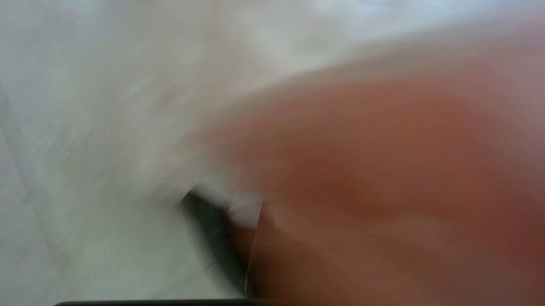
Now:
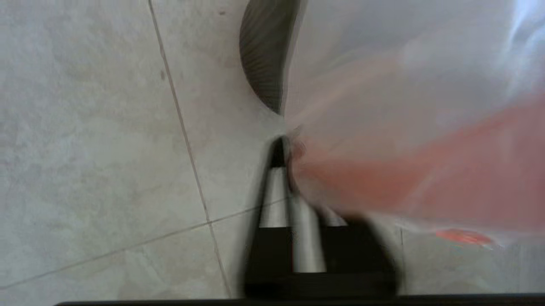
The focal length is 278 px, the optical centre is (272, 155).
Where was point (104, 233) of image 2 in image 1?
out of view
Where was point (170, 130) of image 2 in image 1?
[42, 246]
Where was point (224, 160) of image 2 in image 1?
[103, 264]
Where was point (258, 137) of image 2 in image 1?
[138, 236]
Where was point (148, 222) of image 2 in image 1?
out of view
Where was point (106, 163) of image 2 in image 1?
out of view
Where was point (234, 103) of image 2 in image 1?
[110, 210]
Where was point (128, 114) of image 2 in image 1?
out of view
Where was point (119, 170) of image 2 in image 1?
out of view
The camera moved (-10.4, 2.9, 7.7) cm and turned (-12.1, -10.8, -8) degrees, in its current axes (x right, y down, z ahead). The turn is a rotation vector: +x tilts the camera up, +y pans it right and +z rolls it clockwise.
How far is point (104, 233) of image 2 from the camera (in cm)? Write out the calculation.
Match in image 1: out of view, so can't triangulate
Depth ~ 32.9 cm
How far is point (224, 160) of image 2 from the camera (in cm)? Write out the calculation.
Match in image 1: (103, 264)
Lens distortion: small
With the camera's turn undone = (103, 264) rotated by (12.1, 10.8, 8) degrees = (166, 177)
Shift in x = 166 - 224 = -58 px
Pixels from centre = 166 - 272 = -106 px
Depth = (focal length * move right - pixels from centre * move ahead) / shift = (278 * (-10.4) - (-106) * 7.7) / (-58) = (-2891.2 - (-816.2)) / (-58) = -2075 / (-58) = 35.8 cm
